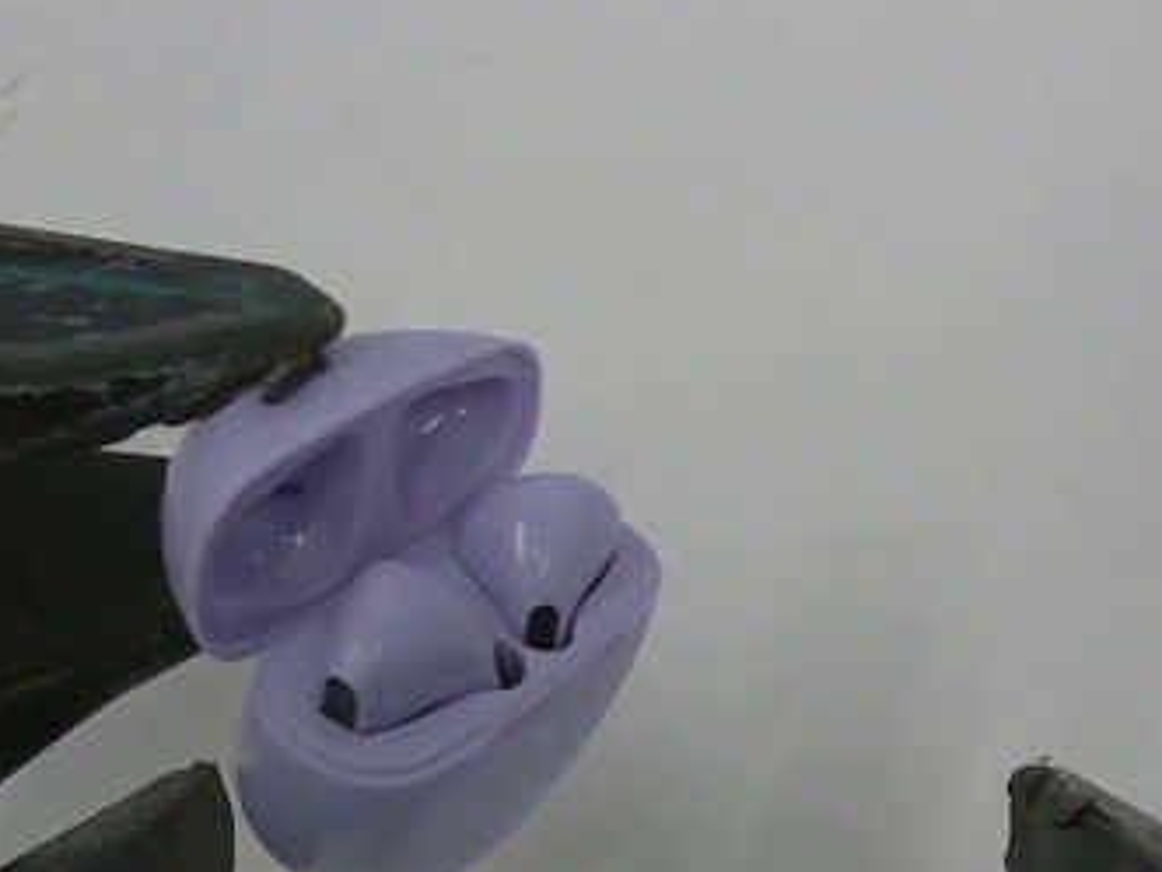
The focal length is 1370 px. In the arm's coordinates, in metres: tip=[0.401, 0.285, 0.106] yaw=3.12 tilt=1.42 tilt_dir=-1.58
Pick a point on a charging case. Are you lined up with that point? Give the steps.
Charging case: pixel (358, 474)
Going straight down, the gripper lands at: (616, 792)
Offset right in the image ≈ -0.020 m
Offset up in the image ≈ 0.014 m
Image right, in the arm's axes = (cos(yaw), sin(yaw)) = (cos(3.12), sin(3.12)) = (-1.000, 0.022)
Image up, in the arm's axes = (-sin(yaw), cos(yaw)) = (-0.022, -1.000)
Move = offset right · image right + offset up · image up = -0.020 · (-1.000, 0.022) + 0.014 · (-0.022, -1.000) = (0.020, -0.014) m
Goal = tip + move = (0.401, 0.285) + (0.020, -0.014) = (0.421, 0.271) m
Distance to move = √(0.020² + (-0.014)²) = 0.024 m
Lined up (within 0.02 m)? 0.024 ≥ 0.02, so no
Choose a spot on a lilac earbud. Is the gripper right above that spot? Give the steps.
Lilac earbud: pixel (544, 537)
Going straight down, the gripper lands at: (616, 792)
Offset right in the image ≈ -0.005 m
Offset up in the image ≈ 0.013 m
Image right, in the arm's axes = (cos(yaw), sin(yaw)) = (cos(3.12), sin(3.12)) = (-1.000, 0.022)
Image up, in the arm's axes = (-sin(yaw), cos(yaw)) = (-0.022, -1.000)
Move = offset right · image right + offset up · image up = -0.005 · (-1.000, 0.022) + 0.013 · (-0.022, -1.000) = (0.005, -0.013) m
Goal = tip + move = (0.401, 0.285) + (0.005, -0.013) = (0.406, 0.272) m
Distance to move = √(0.005² + (-0.013)²) = 0.014 m
Lined up (within 0.02 m)? 0.014 < 0.02, so yes
